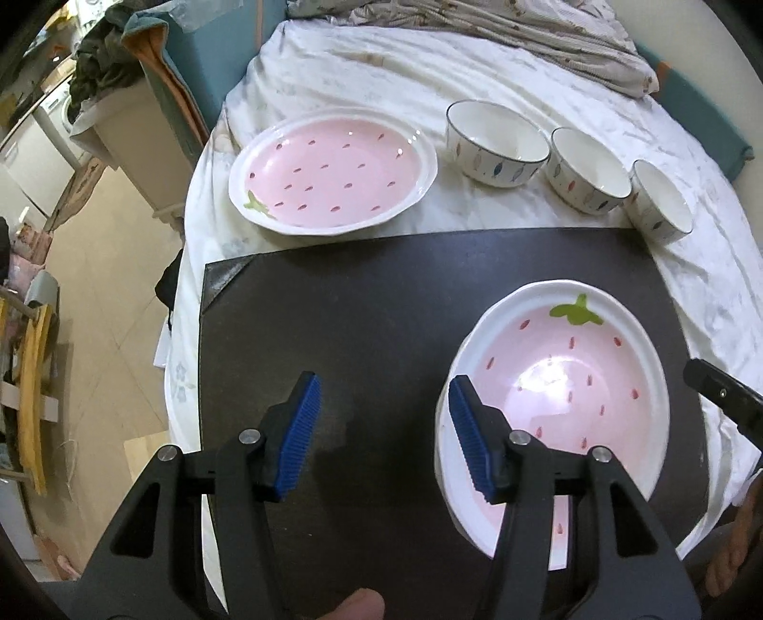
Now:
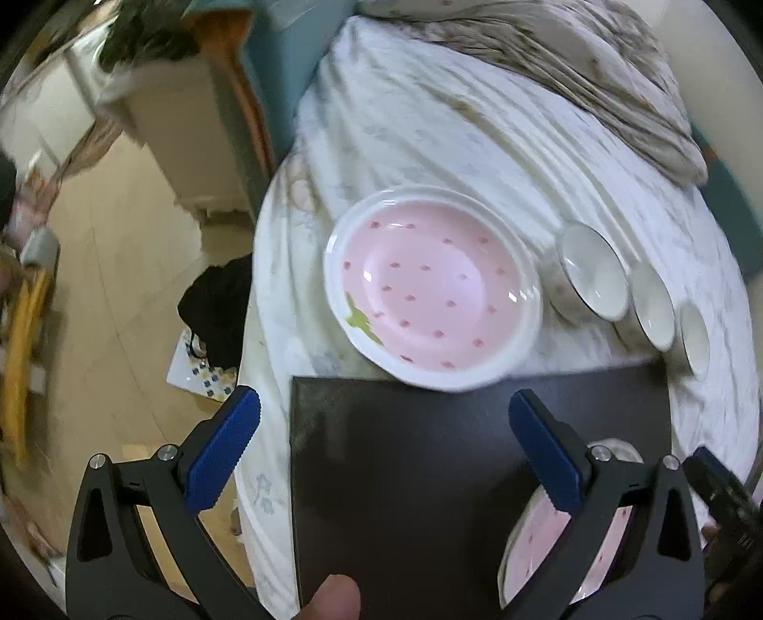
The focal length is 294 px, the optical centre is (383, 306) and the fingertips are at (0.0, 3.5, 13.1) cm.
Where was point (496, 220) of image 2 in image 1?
[391, 119]
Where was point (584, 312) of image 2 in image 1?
[490, 160]
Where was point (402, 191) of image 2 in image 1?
[304, 120]
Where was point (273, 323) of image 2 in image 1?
[194, 232]
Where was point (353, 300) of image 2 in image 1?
[255, 196]
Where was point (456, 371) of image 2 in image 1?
[346, 225]
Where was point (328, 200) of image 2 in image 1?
[244, 142]
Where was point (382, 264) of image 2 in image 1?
[285, 171]
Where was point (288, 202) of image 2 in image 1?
[213, 151]
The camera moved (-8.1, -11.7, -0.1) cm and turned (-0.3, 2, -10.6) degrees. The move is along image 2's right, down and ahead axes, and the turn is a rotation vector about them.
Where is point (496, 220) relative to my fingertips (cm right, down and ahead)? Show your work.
Same point in image 1: (391, 119)
Lens distortion: too large to triangulate
Depth by eye ≈ 28.6 cm
Right of the camera ≈ 12.0 cm
Down from the camera ≈ -9.1 cm
Offset = (right, down, depth) - fingertips = (12.0, -9.1, 28.6) - (0.0, 3.5, 13.1) = (12.0, -12.6, 15.5) cm
If I closed now, would that point be between the fingertips? no
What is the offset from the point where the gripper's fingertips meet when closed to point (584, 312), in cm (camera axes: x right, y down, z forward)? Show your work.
Same point in image 1: (490, 160)
Lens distortion: too large to triangulate
Depth by eye ≈ 23.8 cm
Right of the camera ≈ 19.6 cm
Down from the camera ≈ 0.5 cm
Offset = (right, down, depth) - fingertips = (19.6, 0.5, 23.8) - (0.0, 3.5, 13.1) = (19.6, -3.0, 10.7) cm
If I closed now, would that point be between the fingertips? no
